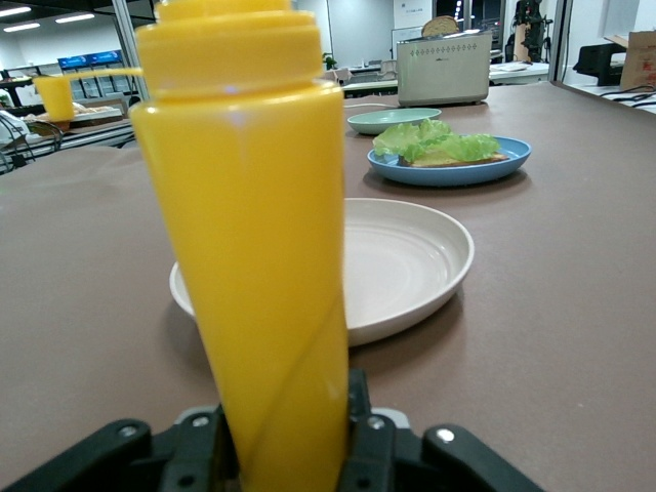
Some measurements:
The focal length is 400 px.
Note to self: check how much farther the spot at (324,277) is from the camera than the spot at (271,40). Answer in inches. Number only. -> 0.9
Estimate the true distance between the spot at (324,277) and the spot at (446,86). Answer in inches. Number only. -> 44.8
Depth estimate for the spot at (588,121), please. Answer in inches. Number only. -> 28.1
